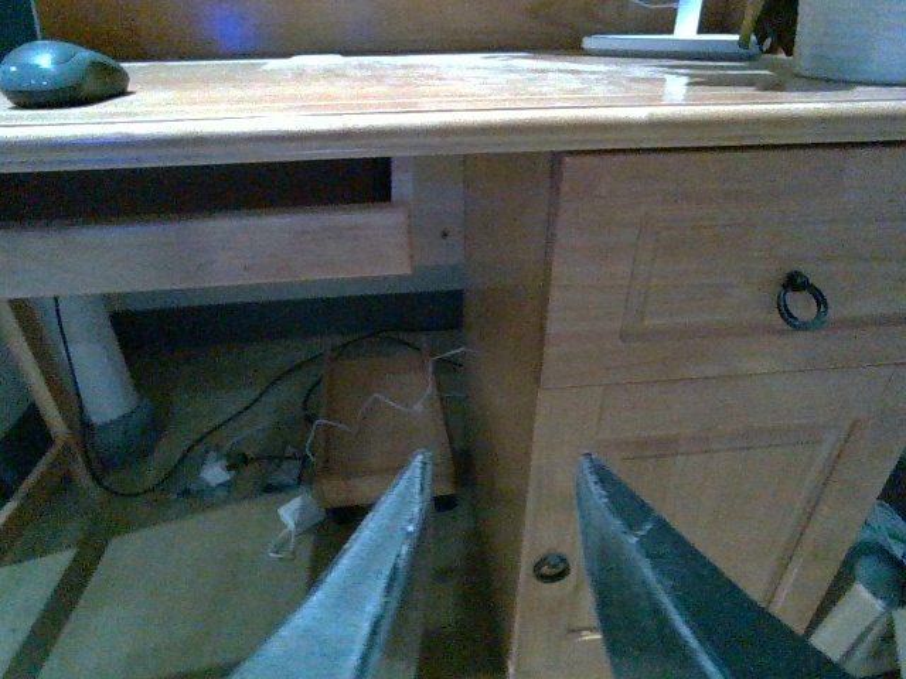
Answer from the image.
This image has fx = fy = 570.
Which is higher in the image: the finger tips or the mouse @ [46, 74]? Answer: the mouse @ [46, 74]
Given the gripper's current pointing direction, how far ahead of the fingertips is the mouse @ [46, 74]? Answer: approx. 333 mm
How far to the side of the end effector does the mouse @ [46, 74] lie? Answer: left 278 mm
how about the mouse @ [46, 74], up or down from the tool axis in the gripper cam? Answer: up
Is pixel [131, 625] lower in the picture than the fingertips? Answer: yes
